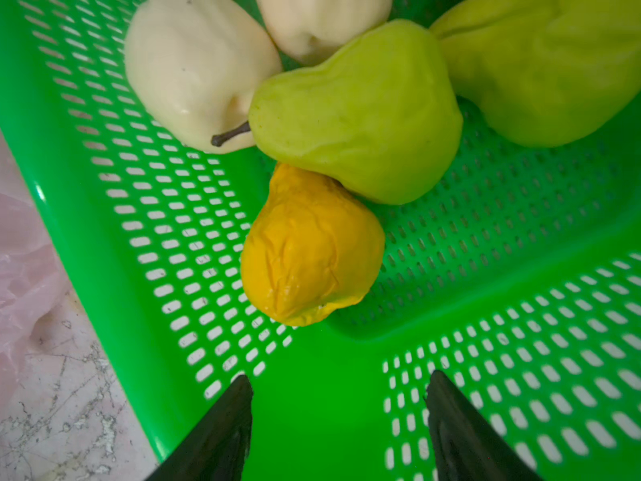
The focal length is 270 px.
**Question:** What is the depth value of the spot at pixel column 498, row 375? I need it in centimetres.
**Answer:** Looks like 13 cm.

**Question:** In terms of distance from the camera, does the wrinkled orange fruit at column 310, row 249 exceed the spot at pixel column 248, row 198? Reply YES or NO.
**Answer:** NO.

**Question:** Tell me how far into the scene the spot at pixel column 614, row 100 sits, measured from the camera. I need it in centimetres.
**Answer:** About 9 cm from the camera.

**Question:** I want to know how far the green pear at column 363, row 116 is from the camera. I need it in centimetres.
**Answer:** I'd estimate 10 cm.

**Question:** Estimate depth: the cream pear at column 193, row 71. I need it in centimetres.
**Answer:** The depth is 11 cm.

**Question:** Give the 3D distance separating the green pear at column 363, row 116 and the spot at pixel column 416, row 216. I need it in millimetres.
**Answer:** I get 78 mm.

